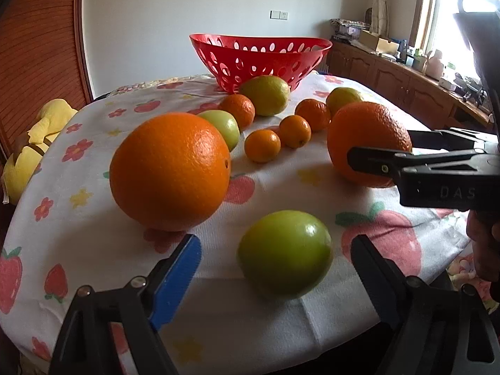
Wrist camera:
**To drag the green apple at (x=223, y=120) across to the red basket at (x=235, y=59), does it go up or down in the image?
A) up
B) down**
A

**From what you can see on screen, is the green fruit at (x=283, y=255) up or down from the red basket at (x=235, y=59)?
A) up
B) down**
B

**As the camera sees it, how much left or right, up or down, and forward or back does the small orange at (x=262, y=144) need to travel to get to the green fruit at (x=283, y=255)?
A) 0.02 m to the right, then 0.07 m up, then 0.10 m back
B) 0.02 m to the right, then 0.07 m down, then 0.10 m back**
B

